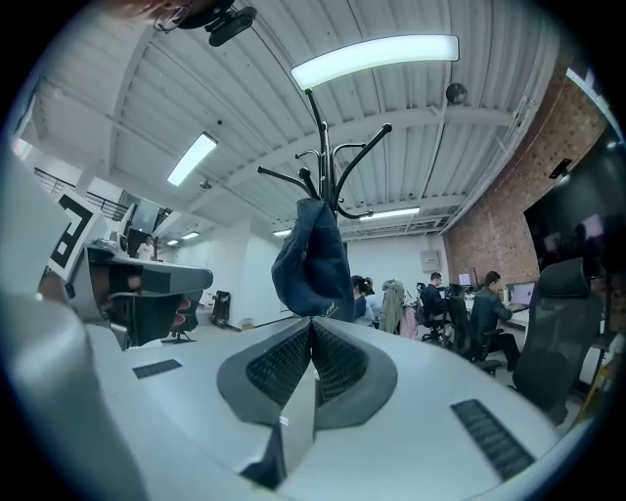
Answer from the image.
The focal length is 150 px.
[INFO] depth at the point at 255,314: 348 centimetres
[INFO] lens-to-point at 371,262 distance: 422 centimetres
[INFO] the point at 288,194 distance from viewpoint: 284 centimetres
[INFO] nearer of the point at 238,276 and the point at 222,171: the point at 222,171
